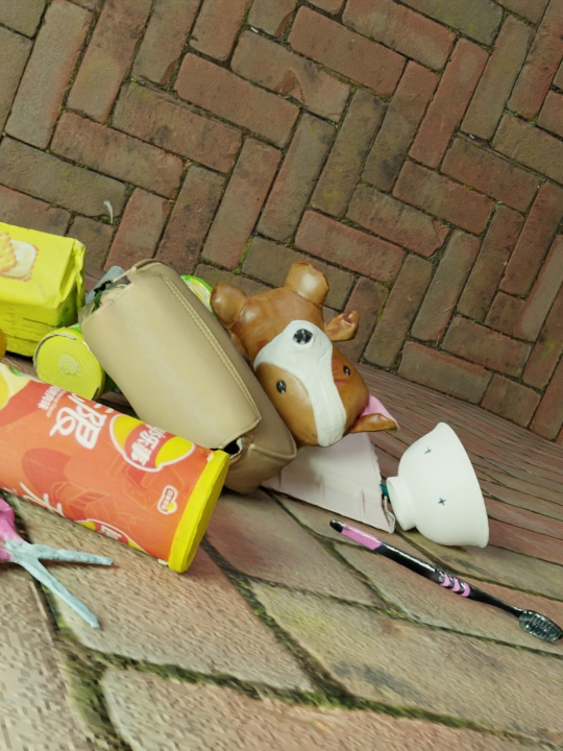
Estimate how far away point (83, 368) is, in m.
0.864
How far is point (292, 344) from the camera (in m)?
0.805
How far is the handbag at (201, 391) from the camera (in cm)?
76.3
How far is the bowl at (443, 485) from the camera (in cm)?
87.3
